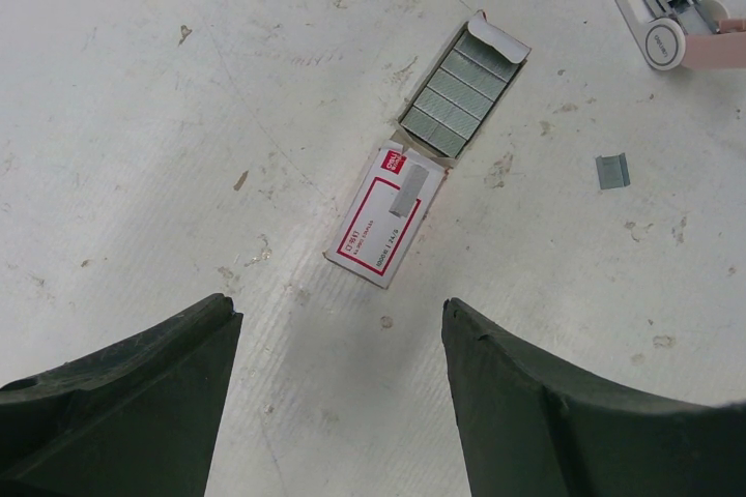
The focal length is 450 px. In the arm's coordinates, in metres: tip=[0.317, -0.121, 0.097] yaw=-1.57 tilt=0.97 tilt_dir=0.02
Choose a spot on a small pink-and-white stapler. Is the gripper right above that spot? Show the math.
Small pink-and-white stapler: pixel (691, 36)
Spot straight below the gripper: (348, 299)
Gap right in the picture ≈ 0.169 m
Gap up in the picture ≈ 0.130 m
Picture right, in the arm's axes = (cos(yaw), sin(yaw)) = (cos(-1.57), sin(-1.57)) = (0.001, -1.000)
Picture up, in the arm's axes = (-sin(yaw), cos(yaw)) = (1.000, 0.001)
Move = gap right × picture right + gap up × picture up = 0.169 × (0.001, -1.000) + 0.130 × (1.000, 0.001) = (0.130, -0.169) m
Target = tip + move = (0.317, -0.121) + (0.130, -0.169) = (0.447, -0.290) m
Distance to move = √(0.130² + (-0.169)²) = 0.213 m
Lined up (within 0.02 m)? 0.213 ≥ 0.02, so no
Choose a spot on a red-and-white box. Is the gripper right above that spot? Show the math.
Red-and-white box: pixel (404, 176)
Spot straight below the gripper: (348, 299)
Gap right in the picture ≈ 0.028 m
Gap up in the picture ≈ 0.061 m
Picture right, in the arm's axes = (cos(yaw), sin(yaw)) = (cos(-1.57), sin(-1.57)) = (0.001, -1.000)
Picture up, in the arm's axes = (-sin(yaw), cos(yaw)) = (1.000, 0.001)
Move = gap right × picture right + gap up × picture up = 0.028 × (0.001, -1.000) + 0.061 × (1.000, 0.001) = (0.061, -0.028) m
Target = tip + move = (0.317, -0.121) + (0.061, -0.028) = (0.378, -0.149) m
Distance to move = √(0.061² + (-0.028)²) = 0.067 m
Lined up (within 0.02 m)? 0.067 ≥ 0.02, so no
